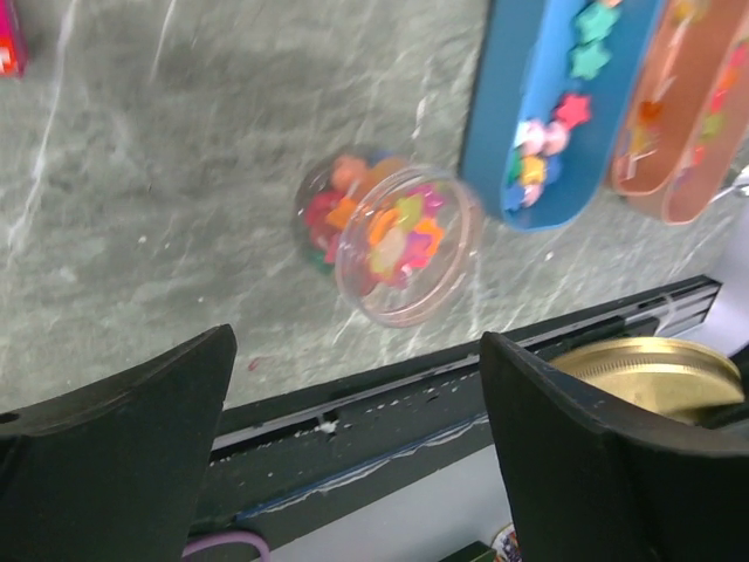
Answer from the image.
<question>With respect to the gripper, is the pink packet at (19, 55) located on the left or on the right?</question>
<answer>Left</answer>
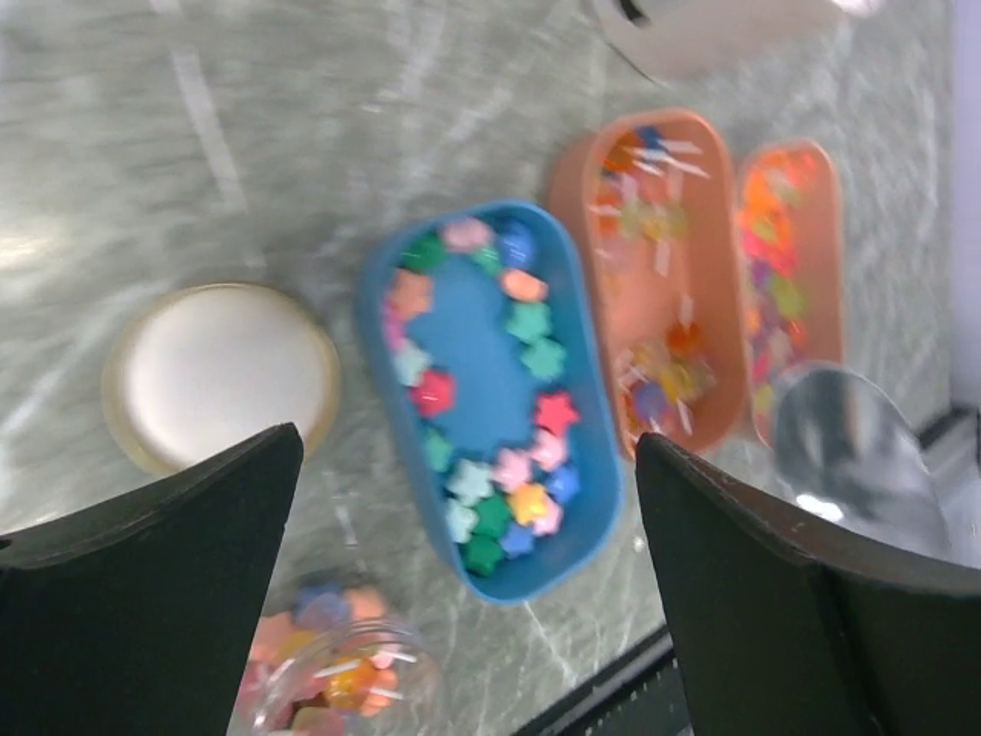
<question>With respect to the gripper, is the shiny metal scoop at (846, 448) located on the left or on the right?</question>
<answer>Right</answer>
